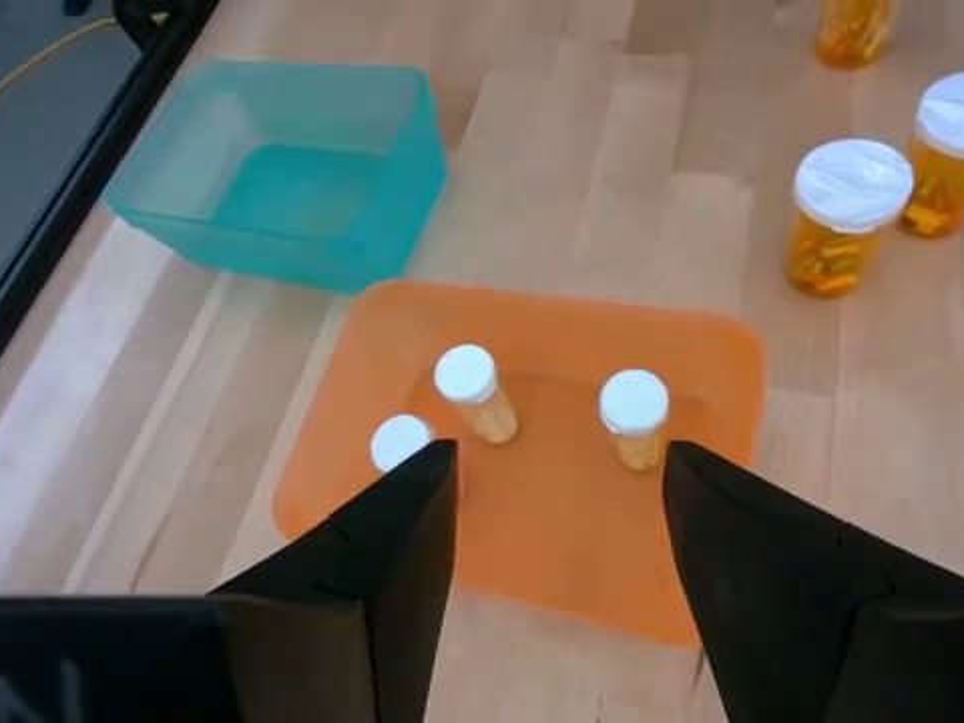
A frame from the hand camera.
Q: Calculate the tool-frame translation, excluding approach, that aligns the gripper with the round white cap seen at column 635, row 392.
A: Right by 4.3 cm, down by 4.2 cm
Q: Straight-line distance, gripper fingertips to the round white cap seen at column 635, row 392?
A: 15.6 cm
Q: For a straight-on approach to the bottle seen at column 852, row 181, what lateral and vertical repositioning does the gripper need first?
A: Right by 14.1 cm, up by 3.6 cm
